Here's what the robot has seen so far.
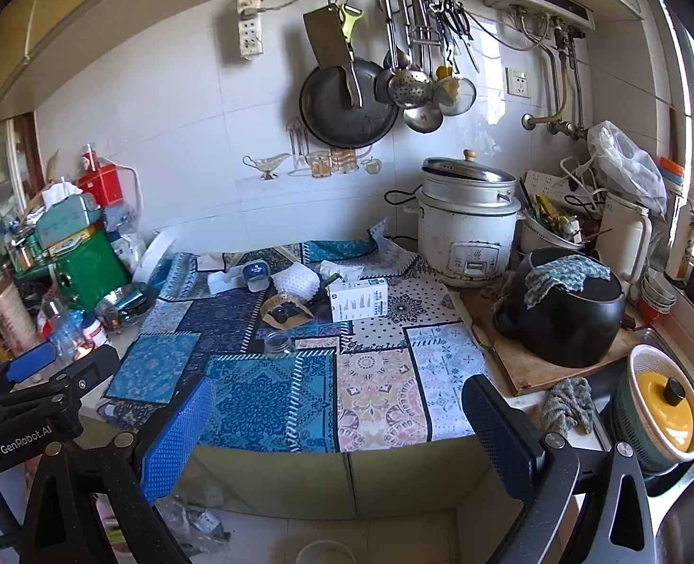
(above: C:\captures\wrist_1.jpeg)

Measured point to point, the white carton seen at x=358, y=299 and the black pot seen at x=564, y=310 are 38.0 cm apart.
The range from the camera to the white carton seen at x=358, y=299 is 57.0 cm.
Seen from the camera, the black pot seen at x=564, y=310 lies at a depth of 37.2 cm.
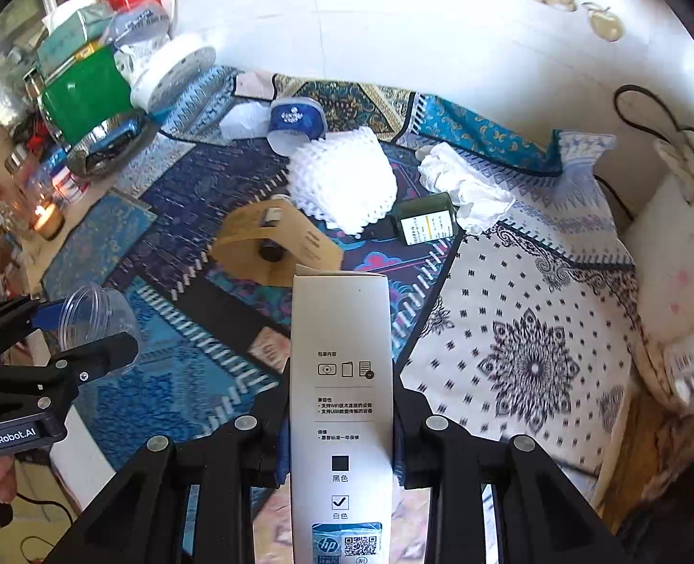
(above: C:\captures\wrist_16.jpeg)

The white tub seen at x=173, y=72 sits 34.7 cm from the camera.
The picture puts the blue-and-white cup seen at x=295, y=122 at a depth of 30.1 cm.
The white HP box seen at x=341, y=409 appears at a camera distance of 8.4 cm.
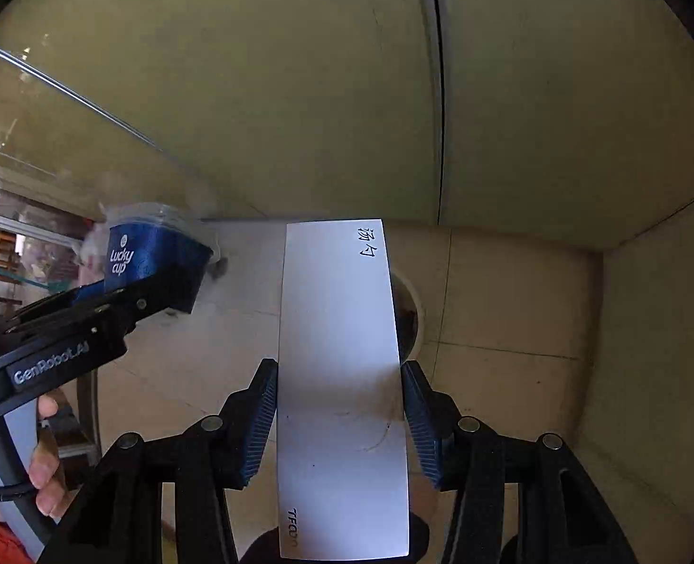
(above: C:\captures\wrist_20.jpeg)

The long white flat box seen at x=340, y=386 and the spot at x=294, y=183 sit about 25.8 cm from each other.
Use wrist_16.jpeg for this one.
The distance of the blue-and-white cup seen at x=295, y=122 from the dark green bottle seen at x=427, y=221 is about 19.6 cm.
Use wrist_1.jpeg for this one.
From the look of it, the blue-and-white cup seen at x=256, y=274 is 69.3 cm from the camera.
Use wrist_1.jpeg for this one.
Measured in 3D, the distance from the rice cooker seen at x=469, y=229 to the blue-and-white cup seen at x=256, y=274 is 49.8 cm.
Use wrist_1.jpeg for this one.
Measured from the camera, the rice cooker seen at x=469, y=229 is 55.9 cm away.
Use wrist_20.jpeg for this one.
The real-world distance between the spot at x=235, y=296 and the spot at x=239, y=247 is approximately 10.4 cm.
